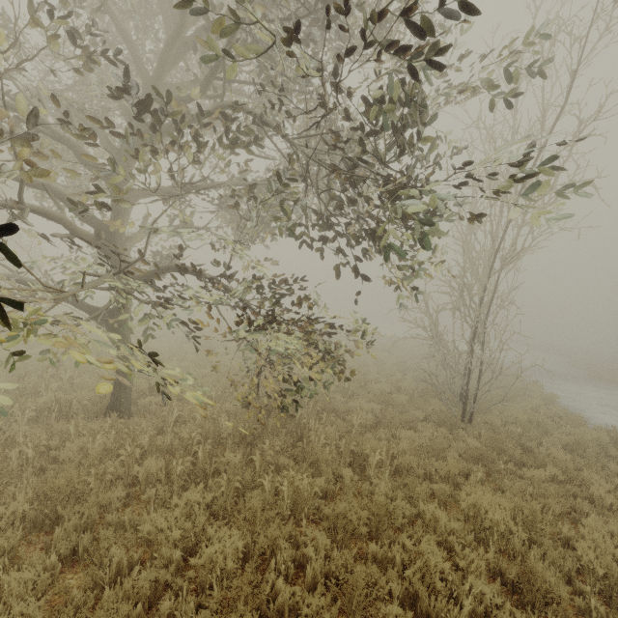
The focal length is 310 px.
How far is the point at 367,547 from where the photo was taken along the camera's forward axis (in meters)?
4.72

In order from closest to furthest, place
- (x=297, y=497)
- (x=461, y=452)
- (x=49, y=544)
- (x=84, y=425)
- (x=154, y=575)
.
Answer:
1. (x=154, y=575)
2. (x=49, y=544)
3. (x=297, y=497)
4. (x=84, y=425)
5. (x=461, y=452)

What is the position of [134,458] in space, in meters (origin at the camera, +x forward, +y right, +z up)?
(5.35, -3.02, -2.58)

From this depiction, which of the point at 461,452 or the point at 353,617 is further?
the point at 461,452

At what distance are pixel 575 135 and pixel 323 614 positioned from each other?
9.32 metres

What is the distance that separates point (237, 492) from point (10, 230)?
16.6ft

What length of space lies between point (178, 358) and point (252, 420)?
22.9 feet

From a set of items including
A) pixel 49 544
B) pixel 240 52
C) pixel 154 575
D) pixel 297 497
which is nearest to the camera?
pixel 240 52

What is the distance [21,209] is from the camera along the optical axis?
4.82 meters

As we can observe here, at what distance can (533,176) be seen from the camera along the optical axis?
2748 millimetres

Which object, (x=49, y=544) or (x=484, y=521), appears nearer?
(x=49, y=544)

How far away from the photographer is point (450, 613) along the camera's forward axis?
3.54 m

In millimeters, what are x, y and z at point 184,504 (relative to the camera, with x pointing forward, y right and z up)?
(4781, -1920, -3026)

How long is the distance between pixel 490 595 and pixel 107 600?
171 inches

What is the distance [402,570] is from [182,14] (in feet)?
33.4

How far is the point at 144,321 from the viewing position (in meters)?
5.37

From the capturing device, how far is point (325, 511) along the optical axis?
15.1ft

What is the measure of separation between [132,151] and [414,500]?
720cm

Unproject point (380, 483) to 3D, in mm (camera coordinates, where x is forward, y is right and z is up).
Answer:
(6094, 1419, -3437)

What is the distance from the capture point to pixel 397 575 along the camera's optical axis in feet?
12.6

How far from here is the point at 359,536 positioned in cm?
452

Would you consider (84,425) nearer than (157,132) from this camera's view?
No

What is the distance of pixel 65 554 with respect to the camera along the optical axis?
3.74 metres
